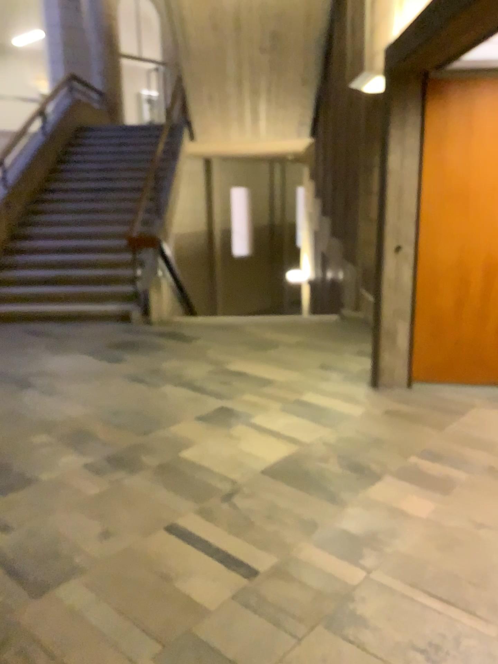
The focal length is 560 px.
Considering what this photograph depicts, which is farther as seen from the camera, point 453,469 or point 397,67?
point 397,67

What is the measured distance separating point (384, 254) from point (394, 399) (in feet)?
3.20

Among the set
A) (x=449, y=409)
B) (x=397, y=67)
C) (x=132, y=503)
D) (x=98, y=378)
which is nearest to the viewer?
(x=132, y=503)

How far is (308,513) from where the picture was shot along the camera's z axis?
8.05ft

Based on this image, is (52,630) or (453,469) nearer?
(52,630)

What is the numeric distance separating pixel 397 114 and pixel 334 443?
6.85 ft

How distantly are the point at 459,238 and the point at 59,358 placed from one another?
328 cm

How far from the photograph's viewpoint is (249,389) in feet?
13.1

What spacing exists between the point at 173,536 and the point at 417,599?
960mm

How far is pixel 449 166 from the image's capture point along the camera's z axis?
3580 millimetres

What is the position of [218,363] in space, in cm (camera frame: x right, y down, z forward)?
(-25, 32, 462)

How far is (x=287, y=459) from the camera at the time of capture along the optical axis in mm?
2941

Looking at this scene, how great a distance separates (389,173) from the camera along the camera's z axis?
366 centimetres

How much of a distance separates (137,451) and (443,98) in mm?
2803

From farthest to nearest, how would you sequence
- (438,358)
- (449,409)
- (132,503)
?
1. (438,358)
2. (449,409)
3. (132,503)

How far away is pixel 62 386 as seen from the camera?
161 inches

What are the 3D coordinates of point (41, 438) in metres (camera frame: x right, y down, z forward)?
(-1.18, 0.65, 3.24)

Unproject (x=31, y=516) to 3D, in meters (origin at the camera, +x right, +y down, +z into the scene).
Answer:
(-0.94, 0.83, 2.45)

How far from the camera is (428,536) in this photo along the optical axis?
2.27m

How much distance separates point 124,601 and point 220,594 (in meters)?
0.33

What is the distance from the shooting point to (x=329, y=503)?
2527mm

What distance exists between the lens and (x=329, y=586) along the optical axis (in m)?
2.01
